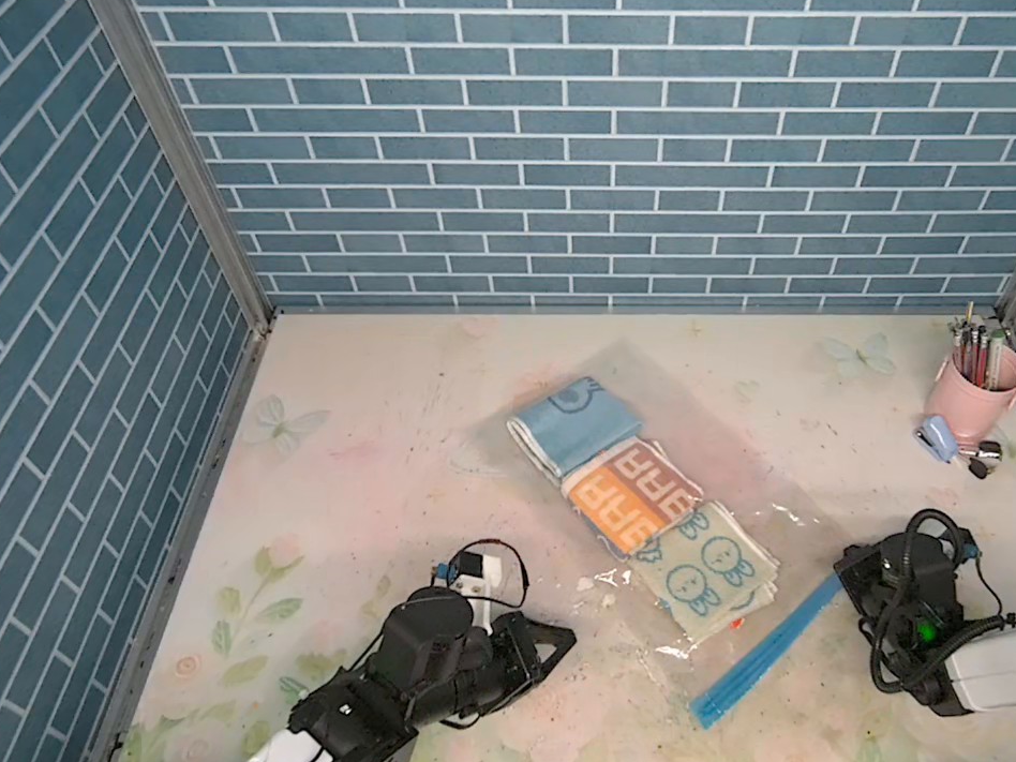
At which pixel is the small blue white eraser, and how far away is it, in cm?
(935, 433), 105.1 cm
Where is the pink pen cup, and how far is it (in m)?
(974, 390), 1.011 m
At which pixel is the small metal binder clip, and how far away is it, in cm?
(987, 449), 106.1 cm
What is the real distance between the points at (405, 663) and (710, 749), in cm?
37.6
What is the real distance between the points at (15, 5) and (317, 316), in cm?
58.1
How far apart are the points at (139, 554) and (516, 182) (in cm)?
67.1
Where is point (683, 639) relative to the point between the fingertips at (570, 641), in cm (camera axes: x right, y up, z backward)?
12.2, -2.1, -7.0
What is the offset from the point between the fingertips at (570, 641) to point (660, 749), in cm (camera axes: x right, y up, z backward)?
9.4, -12.0, -2.0
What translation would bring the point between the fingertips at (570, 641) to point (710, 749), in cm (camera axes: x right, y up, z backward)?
14.5, -12.0, -1.9
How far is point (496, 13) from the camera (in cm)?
91.4
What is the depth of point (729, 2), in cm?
90.5
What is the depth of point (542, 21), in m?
0.922
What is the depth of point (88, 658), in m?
0.855
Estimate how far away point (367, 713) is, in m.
0.626
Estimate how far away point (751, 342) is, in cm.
121.7
